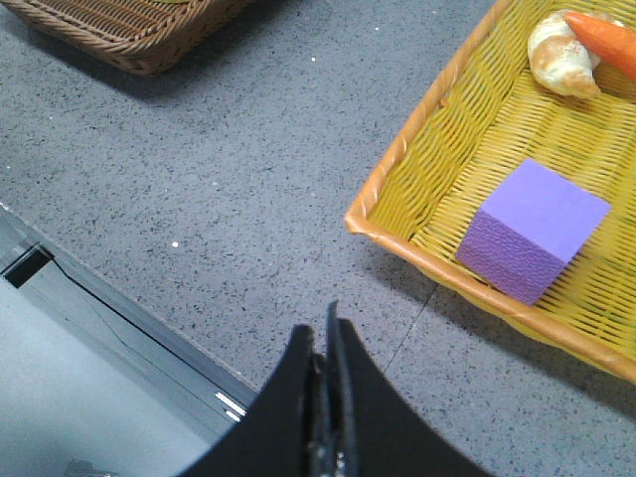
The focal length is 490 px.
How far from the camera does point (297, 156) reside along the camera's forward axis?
1.373ft

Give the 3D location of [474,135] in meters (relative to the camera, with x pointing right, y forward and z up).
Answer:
(0.134, 0.412, 0.077)

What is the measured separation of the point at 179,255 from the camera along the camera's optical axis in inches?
14.22

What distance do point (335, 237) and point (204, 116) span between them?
17.1 cm

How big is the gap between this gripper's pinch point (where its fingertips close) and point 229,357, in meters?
0.218

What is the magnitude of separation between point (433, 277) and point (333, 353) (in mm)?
215

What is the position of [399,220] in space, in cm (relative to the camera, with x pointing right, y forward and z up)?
(5.9, 34.2, 0.5)

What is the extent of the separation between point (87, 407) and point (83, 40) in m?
0.888

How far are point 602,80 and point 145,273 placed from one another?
433 millimetres

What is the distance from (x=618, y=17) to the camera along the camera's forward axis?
463mm

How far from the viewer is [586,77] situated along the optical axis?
1.356 ft

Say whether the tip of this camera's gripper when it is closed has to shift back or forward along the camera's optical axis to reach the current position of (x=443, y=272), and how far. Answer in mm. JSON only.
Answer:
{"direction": "forward", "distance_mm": 162}

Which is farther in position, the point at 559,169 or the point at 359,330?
the point at 559,169

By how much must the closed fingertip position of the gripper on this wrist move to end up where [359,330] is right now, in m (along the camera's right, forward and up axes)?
(0.027, 0.215, -0.038)

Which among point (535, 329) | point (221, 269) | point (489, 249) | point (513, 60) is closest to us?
point (535, 329)

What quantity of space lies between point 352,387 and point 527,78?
0.457m

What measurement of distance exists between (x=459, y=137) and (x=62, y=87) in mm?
361

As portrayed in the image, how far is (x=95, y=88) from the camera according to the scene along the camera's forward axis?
0.457m

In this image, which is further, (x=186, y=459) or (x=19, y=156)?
(x=186, y=459)

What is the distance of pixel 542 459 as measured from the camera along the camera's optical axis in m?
0.290

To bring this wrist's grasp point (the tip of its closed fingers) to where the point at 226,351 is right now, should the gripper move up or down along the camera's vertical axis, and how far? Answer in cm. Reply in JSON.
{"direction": "down", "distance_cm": 5.0}

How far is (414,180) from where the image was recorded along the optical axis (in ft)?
1.157

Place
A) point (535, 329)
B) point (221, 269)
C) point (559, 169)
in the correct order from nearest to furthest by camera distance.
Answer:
point (535, 329) < point (221, 269) < point (559, 169)

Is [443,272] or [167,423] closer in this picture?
[443,272]

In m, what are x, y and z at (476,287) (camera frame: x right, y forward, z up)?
(0.090, 0.275, -0.034)

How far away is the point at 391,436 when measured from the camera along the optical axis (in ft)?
0.228

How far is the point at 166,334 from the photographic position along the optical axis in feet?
1.130
